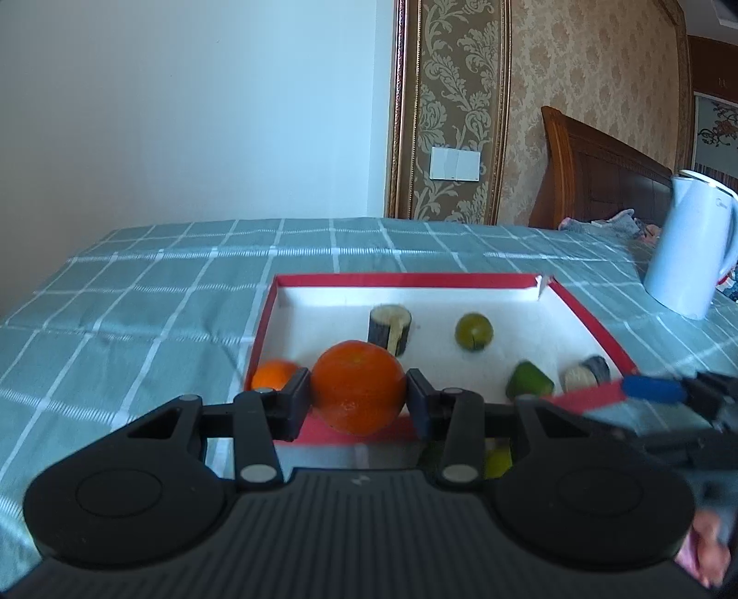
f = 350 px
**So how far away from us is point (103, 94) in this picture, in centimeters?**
About 53.8 centimeters from the camera.

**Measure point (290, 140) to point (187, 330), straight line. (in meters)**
Approximately 0.630 meters.

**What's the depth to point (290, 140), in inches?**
Somewhere near 30.6 inches.

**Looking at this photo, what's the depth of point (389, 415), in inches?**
Close to 5.1 inches.

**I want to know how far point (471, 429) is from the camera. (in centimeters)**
It's 7.6 centimeters away.

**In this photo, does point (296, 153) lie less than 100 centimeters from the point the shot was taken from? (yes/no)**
yes

